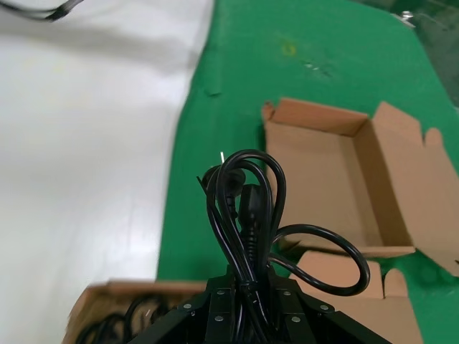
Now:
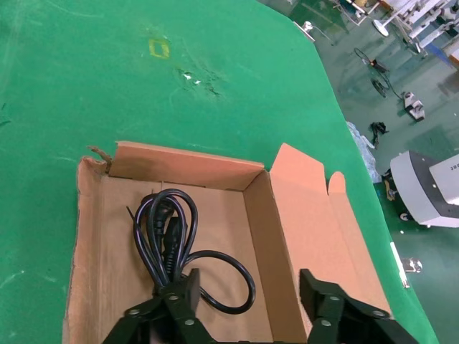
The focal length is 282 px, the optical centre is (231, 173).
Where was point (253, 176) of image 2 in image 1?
[360, 124]
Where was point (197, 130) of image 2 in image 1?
[318, 99]
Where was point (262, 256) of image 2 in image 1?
[369, 175]
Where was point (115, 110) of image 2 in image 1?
[268, 87]
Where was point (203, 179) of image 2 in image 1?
[326, 125]
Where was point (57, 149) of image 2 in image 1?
[243, 107]
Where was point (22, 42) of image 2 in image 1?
[220, 53]
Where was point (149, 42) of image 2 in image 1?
[281, 46]
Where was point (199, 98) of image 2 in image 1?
[317, 79]
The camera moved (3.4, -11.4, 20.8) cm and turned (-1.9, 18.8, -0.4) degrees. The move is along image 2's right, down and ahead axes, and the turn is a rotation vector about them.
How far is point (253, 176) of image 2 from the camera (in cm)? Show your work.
Match in image 1: (360, 124)
Lens distortion: small
Without the rotation = (360, 124) rotated by (1.9, -18.8, 0.4) degrees = (260, 119)
Shift in y = 119 - 176 = -57 px
Pixels from centre = 119 - 173 = -54 px
Depth = (focal length * move down - pixels from centre * move ahead) / shift = (282 * (-11.4) - (-54) * 20.8) / (-57) = (-3214.8 - (-1123.2)) / (-57) = -2091.6 / (-57) = 36.7 cm
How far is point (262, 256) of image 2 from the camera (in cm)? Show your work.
Match in image 1: (369, 175)
Lens distortion: small
Without the rotation = (369, 175) rotated by (1.9, -18.8, 0.4) degrees = (267, 166)
Shift in y = 166 - 256 = -90 px
Pixels from centre = 166 - 173 = -7 px
Depth = (focal length * move down - pixels from centre * move ahead) / shift = (282 * (-11.4) - (-7) * 20.8) / (-90) = (-3214.8 - (-145.6)) / (-90) = -3069.2 / (-90) = 34.1 cm
